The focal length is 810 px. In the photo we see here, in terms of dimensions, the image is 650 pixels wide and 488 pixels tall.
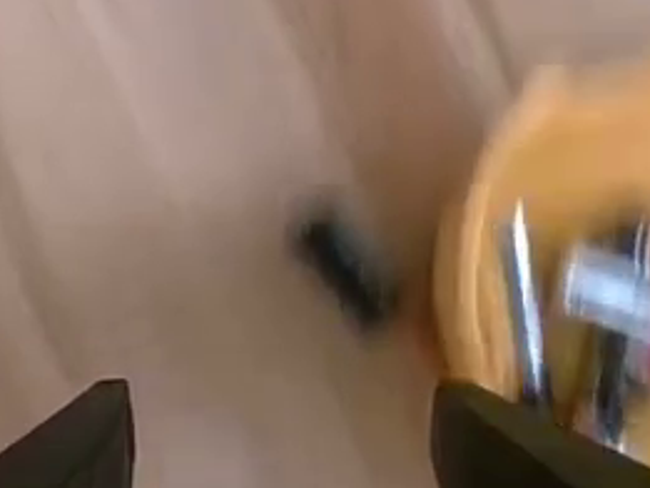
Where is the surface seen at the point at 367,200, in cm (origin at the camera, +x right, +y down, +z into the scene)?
(1.0, -1.1, 20.4)

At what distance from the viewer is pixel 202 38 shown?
0.201 meters

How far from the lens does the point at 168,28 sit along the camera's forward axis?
200 mm

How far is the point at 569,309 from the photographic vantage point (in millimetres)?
208

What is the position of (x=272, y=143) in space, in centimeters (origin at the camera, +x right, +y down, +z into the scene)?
(-1.4, -2.5, 20.2)

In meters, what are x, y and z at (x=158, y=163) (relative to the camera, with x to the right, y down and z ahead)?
(-0.042, -0.020, 0.200)

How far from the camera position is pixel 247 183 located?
202mm

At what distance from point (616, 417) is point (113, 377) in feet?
0.410

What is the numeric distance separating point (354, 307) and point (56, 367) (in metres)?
0.077

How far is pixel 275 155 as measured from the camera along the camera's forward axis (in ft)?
0.664

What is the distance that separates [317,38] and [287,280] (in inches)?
2.37

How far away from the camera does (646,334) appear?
209 mm

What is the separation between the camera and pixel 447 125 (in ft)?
0.675

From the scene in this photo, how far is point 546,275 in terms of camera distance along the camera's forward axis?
0.207 m

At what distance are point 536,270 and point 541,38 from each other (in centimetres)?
5.7

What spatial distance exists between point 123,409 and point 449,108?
137 mm

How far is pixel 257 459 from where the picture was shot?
0.202 metres

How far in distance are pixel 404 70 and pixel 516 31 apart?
0.095 feet
